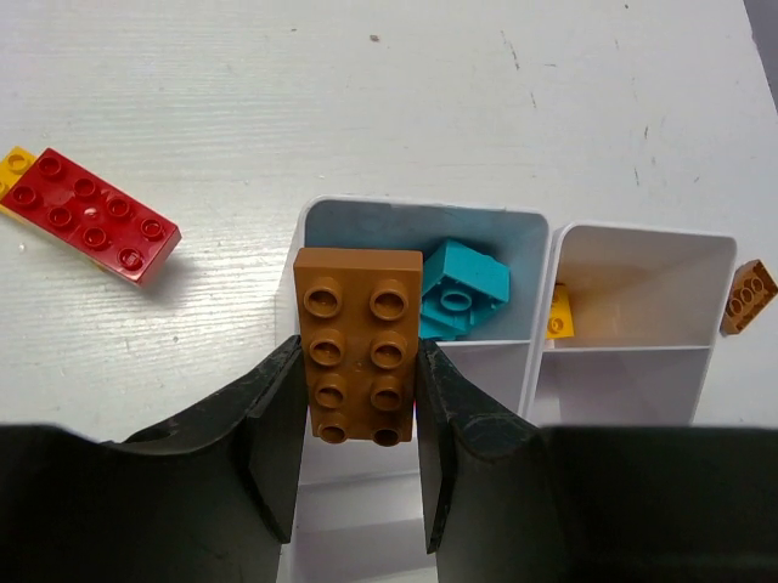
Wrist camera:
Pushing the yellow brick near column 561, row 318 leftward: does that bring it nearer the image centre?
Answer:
yes
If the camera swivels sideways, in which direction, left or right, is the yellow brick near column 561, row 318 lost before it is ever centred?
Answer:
left
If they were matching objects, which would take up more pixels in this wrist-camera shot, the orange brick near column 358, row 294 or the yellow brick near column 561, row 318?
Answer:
the orange brick
